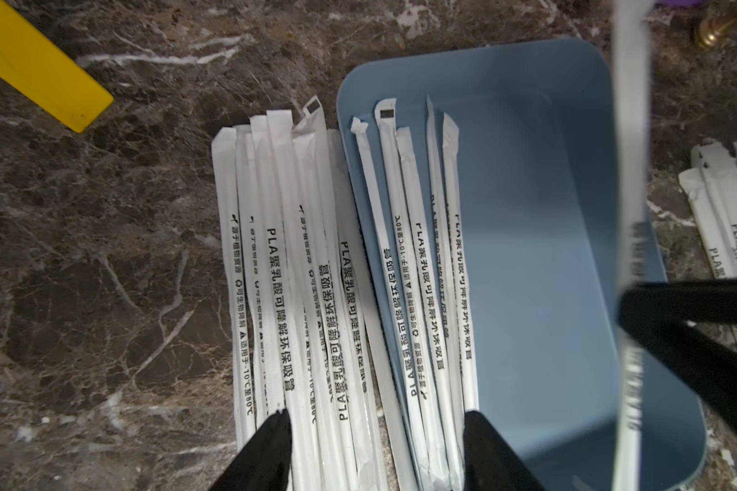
Is the storage box located at column 531, row 270 still farther away than 0.2 meters along the line the tool tip is pointing? Write 1 for yes and 0 for no.
0
how much further does the gripper need to advance to be level with the straws located at column 281, row 294
I need it in meters. A rough figure will do.
About 0.09 meters, forward only.
Say whether the straws located at column 281, row 294 is left of the gripper. Write 1 for yes and 0 for no.
1
The storage box located at column 531, row 270 on the left side of the tool? Write 1 for yes and 0 for no.
0
